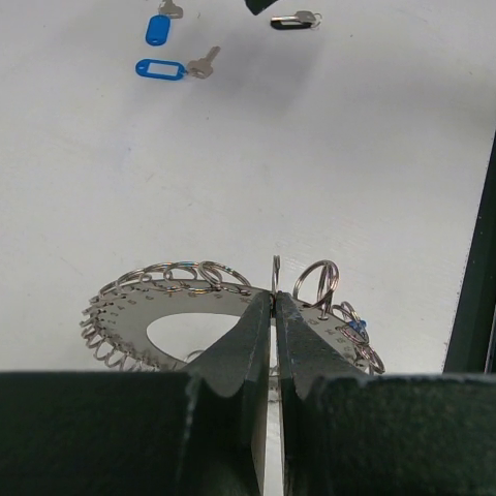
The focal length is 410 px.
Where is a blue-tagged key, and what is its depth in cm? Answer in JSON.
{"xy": [161, 69], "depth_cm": 39.7}
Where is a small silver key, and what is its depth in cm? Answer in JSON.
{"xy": [199, 67], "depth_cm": 40.6}
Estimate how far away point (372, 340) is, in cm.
28.9
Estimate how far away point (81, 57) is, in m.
0.396
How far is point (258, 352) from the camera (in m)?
0.090
